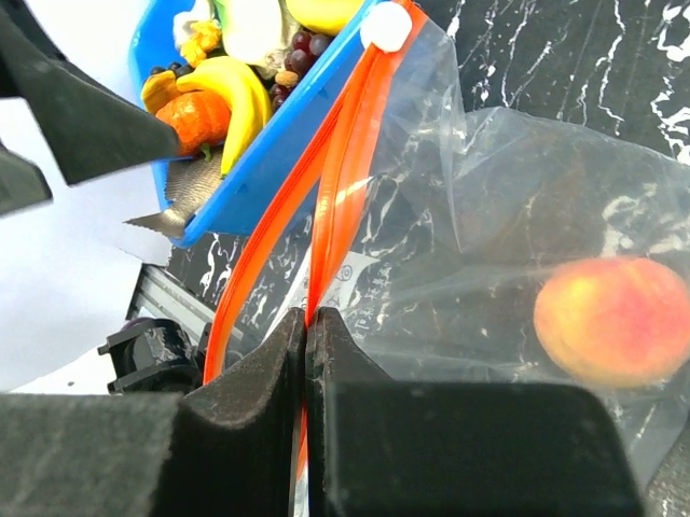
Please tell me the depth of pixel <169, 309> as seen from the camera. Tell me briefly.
The estimated depth of pixel <169, 309> from the camera is 67.1 cm.
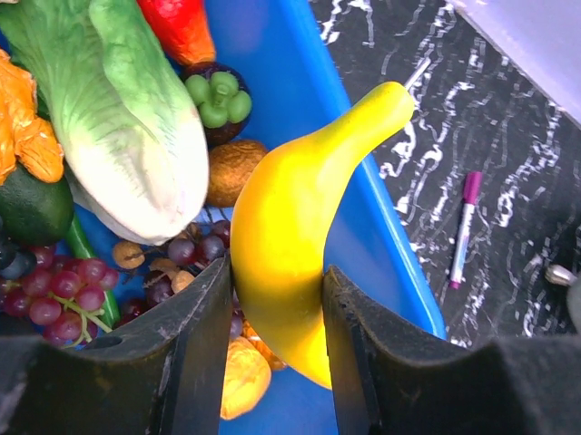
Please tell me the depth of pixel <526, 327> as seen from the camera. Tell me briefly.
The estimated depth of pixel <526, 327> from the camera is 49.7 cm.
